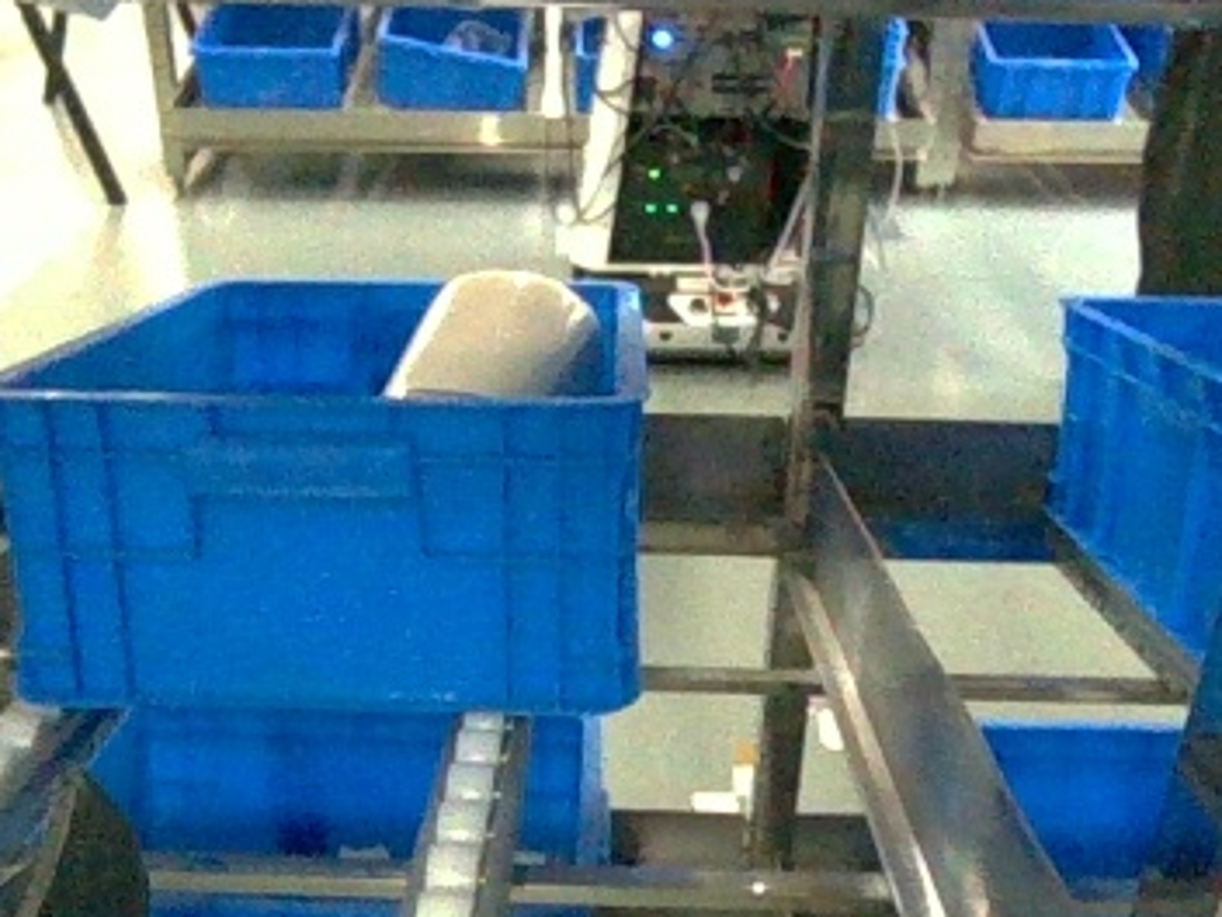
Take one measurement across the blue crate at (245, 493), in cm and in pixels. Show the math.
True size ≈ 30.0 cm
Opposite edges: (0, 489), (635, 500)
Apparent size = √((635 − 0)² + (500 − 489)²) = 635 px
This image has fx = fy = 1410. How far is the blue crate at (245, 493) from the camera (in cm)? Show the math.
Distance = focal length × true size / apparent size = 1410 × 30.0 / 635 = 66.6 cm
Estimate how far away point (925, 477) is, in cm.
105.8
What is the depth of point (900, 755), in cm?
68.5
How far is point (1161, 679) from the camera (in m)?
0.855
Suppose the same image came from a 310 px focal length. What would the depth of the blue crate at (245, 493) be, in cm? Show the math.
Distance = focal length × true size / apparent size = 310 × 30.0 / 635 = 14.6 cm
